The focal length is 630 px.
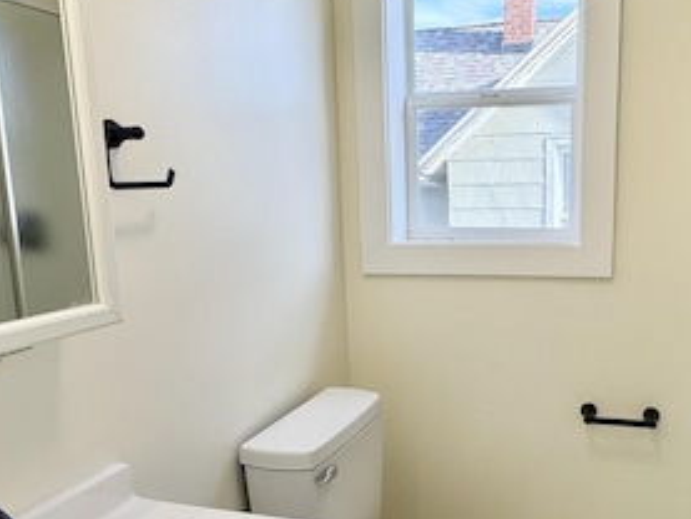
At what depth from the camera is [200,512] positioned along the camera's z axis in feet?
3.77

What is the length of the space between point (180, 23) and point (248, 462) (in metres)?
0.94

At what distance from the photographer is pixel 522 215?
1.94 m

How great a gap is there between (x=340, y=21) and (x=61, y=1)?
108 centimetres

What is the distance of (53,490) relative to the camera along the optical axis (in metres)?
1.09

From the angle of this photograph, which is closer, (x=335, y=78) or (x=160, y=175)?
(x=160, y=175)

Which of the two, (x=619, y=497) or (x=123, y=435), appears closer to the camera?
(x=123, y=435)

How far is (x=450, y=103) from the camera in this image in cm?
198

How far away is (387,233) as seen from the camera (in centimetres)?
200

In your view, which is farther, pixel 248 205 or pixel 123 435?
pixel 248 205

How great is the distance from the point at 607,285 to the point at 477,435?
2.08 ft

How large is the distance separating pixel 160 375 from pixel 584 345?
3.87 ft

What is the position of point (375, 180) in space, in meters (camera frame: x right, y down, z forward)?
(0.11, -0.23, 1.99)

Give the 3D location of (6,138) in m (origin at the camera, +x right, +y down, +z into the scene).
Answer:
(-0.46, -0.16, 1.01)

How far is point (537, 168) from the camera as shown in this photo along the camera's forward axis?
6.25 ft

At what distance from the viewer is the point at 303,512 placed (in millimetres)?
1465

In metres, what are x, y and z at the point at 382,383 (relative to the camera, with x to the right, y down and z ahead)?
(0.14, 0.41, 2.06)

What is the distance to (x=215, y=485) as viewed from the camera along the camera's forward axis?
4.70ft

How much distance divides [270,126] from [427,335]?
2.61ft

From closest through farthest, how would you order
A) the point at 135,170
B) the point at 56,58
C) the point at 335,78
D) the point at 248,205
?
the point at 56,58 → the point at 135,170 → the point at 248,205 → the point at 335,78

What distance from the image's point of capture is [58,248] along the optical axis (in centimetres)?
106

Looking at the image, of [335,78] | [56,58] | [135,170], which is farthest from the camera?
[335,78]

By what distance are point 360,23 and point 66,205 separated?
119cm
